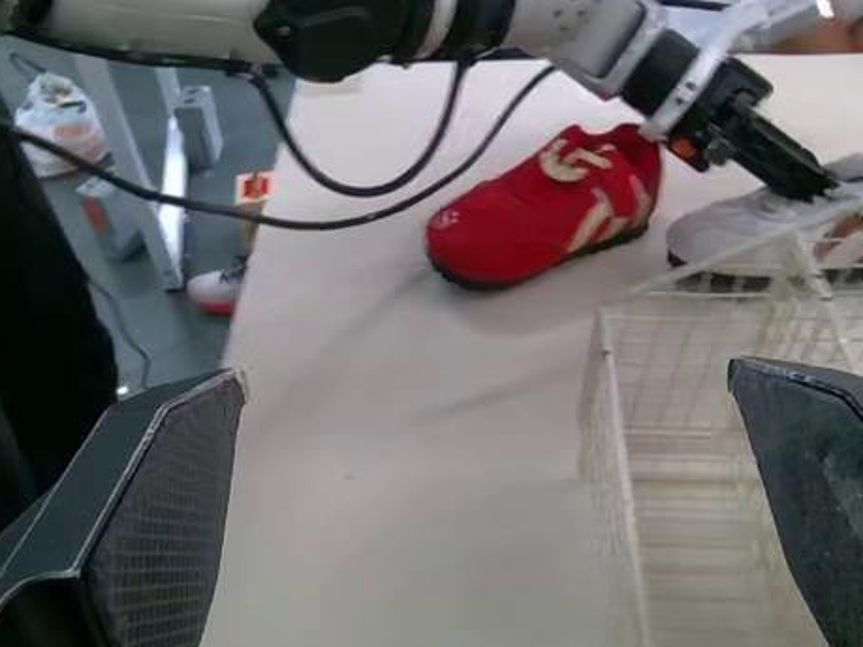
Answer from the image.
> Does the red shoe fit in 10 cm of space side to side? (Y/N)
Y
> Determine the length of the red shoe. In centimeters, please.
14.9
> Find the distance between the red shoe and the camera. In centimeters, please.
41.9
